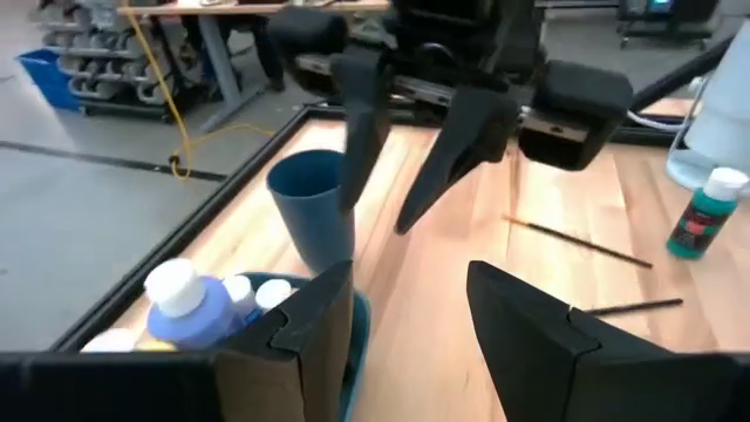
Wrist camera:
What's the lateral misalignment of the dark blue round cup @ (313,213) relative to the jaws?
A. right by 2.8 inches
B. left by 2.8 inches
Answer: B
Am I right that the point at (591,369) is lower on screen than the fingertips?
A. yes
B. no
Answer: A
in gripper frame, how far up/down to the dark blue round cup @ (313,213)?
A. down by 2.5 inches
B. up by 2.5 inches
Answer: A
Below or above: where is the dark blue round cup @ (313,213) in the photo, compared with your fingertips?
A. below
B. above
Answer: B
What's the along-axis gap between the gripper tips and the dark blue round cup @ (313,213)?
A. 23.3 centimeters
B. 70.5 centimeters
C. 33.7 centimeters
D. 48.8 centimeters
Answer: A
